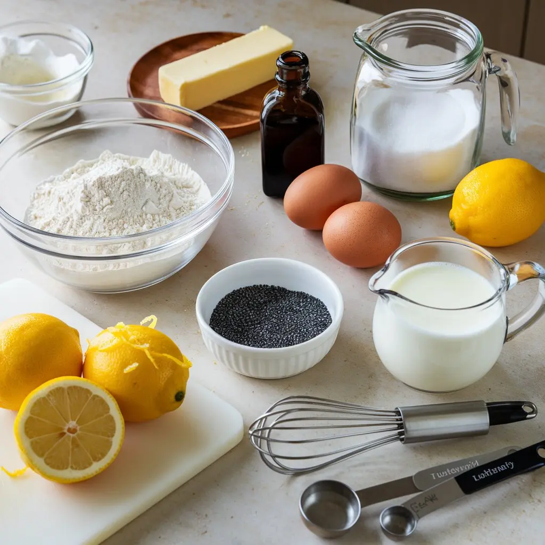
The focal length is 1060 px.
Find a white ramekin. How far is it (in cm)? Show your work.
Location: (274, 278)
Opposite edges: (199, 321), (343, 310)
Size in pixels = √((343 - 199)² + (321 - 310)²) = 144 px
Real size ≈ 10.2 cm
Depth = focal length · real size / size in pixels = 1060 · 10.2 / 144 = 75.1 cm
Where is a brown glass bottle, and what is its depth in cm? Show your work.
Location: (290, 125)
Opposite edges: (282, 196), (298, 51)
Size in pixels = √((298 - 282)² + (196 - 51)²) = 146 px
Real size ≈ 11.6 cm
Depth = focal length · real size / size in pixels = 1060 · 11.6 / 146 = 84.2 cm
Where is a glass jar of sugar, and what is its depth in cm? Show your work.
Location: (424, 102)
Opposite edges: (404, 197), (444, 13)
Size in pixels = √((444 - 404)² + (197 - 13)²) = 188 px
Real size ≈ 15.0 cm
Depth = focal length · real size / size in pixels = 1060 · 15.0 / 188 = 84.6 cm
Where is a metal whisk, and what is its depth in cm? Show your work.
Location: (355, 422)
Opposite edges: (250, 439), (536, 411)
Size in pixels = √((536 - 250)² + (439 - 411)²) = 287 px
Real size ≈ 18.9 cm
Depth = focal length · real size / size in pixels = 1060 · 18.9 / 287 = 69.8 cm
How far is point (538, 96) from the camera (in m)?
1.00
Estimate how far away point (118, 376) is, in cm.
68.1
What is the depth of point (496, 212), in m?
0.80
